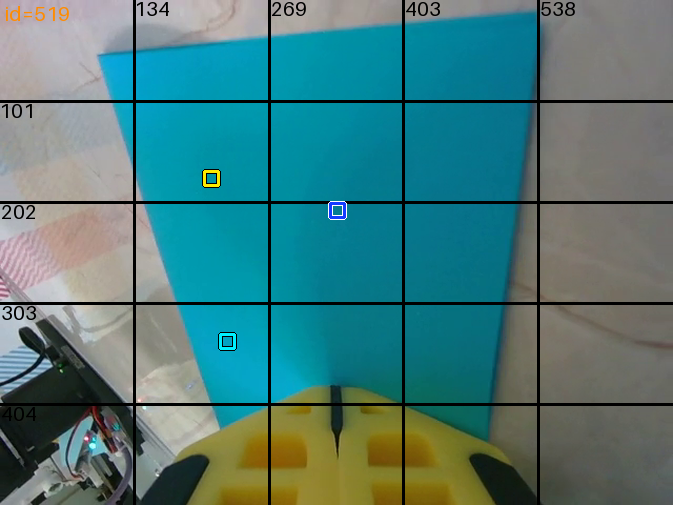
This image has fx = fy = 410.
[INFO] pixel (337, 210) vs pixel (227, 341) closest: Pixel (337, 210)
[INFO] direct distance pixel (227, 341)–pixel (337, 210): 60 mm
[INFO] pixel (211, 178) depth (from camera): 81 mm
